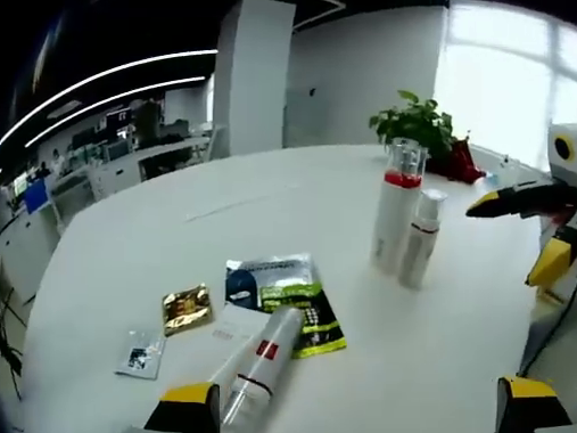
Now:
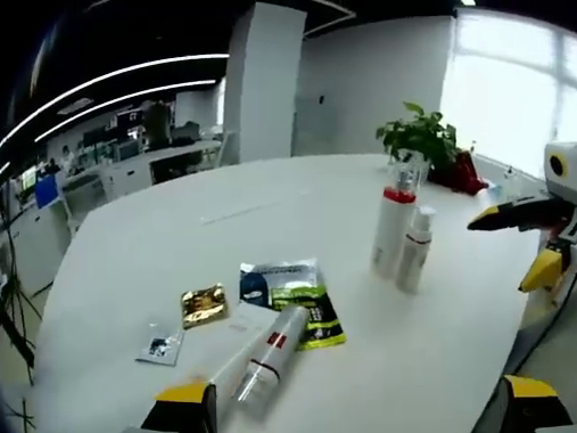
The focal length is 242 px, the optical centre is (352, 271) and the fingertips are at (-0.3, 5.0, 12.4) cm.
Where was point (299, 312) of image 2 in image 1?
[293, 315]
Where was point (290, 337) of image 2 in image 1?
[282, 345]
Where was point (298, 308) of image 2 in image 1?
[291, 309]
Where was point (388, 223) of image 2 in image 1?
[391, 211]
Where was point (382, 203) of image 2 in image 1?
[383, 188]
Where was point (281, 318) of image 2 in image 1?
[272, 322]
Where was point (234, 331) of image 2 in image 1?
[219, 339]
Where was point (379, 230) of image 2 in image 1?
[380, 220]
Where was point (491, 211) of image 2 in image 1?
[490, 197]
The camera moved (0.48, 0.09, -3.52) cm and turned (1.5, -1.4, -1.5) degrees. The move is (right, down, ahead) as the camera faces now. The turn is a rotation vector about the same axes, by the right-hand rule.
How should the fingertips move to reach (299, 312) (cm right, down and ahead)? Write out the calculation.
Same point in image 1: (293, 315)
Lens distortion: small
With the camera's turn undone = (293, 315) rotated by (-1.5, 1.4, 1.5) degrees = (298, 320)
Shift in y = 320 - 312 = 8 px, too small to triangulate
Estimated depth ≈ 24.6 cm
Right of the camera ≈ -5.5 cm
Down from the camera ≈ 4.3 cm
Offset = (right, down, depth) - fingertips = (-5.5, 4.3, 24.6) - (-0.3, 5.0, 12.4) = (-5.2, -0.7, 12.2) cm
Is that point where the fingertips would close? no
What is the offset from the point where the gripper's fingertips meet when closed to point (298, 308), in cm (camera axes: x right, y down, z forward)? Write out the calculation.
Same point in image 1: (291, 309)
Lens distortion: small
With the camera's turn undone = (291, 309) rotated by (-1.5, 1.4, 1.5) degrees = (296, 314)
Shift in y = 314 - 308 = 6 px, too small to triangulate
Estimated depth ≈ 24.9 cm
Right of the camera = (x - centre x) · depth / focal length = (298 - 352) · 24.9 / 242 = -5.6 cm
Down from the camera = (y - centre y) · depth / focal length = (308 - 271) · 24.9 / 242 = 3.8 cm
Offset = (right, down, depth) - fingertips = (-5.6, 3.8, 24.9) - (-0.3, 5.0, 12.4) = (-5.3, -1.2, 12.5) cm
Is that point where the fingertips would close? no
